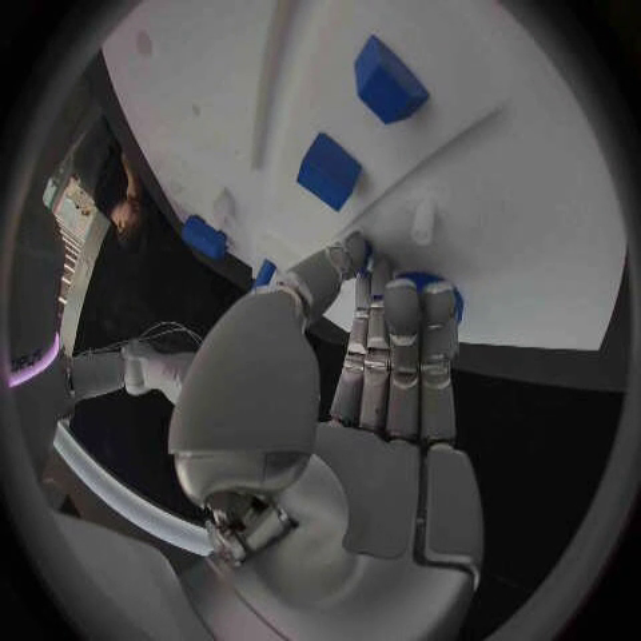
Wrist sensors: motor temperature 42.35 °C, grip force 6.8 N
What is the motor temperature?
42.35 °C
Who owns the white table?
Can't tell from the photo.
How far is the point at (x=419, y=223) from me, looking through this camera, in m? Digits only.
0.070
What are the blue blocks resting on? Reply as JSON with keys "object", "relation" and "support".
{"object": "blue blocks", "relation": "on", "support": "white table"}
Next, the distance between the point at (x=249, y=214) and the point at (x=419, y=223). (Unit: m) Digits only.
0.148
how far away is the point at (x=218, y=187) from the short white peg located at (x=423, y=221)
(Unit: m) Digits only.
0.158
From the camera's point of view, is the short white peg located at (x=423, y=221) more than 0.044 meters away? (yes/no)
yes
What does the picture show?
A grey robotic hand reaches over a white surface with several blue objects on it, seen through a round wide-angle view.
